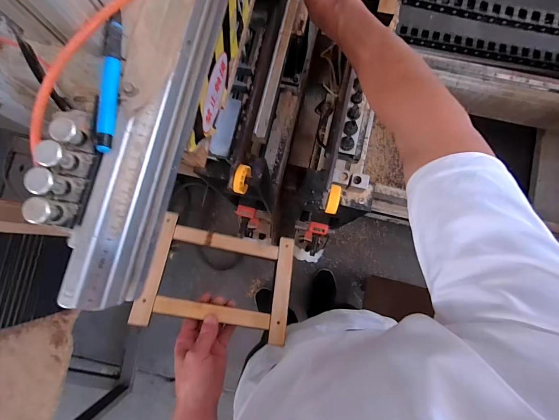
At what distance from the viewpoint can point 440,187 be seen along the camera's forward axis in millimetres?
260

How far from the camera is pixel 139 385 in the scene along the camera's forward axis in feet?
5.019

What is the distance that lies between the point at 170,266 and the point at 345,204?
1180 millimetres

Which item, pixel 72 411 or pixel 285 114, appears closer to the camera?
pixel 285 114

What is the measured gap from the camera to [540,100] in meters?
1.303

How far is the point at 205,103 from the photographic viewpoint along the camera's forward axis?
381mm

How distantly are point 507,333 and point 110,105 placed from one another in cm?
32.2

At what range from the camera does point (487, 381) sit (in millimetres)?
173

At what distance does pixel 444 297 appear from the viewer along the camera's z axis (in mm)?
247

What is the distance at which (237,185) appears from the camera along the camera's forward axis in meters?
0.523

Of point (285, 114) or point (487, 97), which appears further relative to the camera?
point (487, 97)

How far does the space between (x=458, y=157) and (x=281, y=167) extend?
2.618 feet

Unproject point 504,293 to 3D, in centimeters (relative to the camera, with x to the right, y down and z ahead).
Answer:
(14.1, 5.3, 19.9)

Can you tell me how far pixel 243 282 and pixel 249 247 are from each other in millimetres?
1056

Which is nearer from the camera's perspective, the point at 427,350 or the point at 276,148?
the point at 427,350

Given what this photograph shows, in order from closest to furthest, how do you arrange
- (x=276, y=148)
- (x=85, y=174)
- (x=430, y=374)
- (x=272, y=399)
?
(x=430, y=374), (x=85, y=174), (x=272, y=399), (x=276, y=148)

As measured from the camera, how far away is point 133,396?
153.8 cm

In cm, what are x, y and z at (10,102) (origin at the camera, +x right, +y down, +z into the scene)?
(-65.0, -26.1, 76.7)

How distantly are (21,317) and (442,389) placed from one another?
2.602ft

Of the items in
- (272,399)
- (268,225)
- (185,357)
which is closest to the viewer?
(272,399)

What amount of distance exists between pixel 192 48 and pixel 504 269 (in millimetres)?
325

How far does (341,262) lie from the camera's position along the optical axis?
150.7 cm

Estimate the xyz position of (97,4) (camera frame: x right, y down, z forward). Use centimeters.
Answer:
(-14.5, -16.4, 25.3)
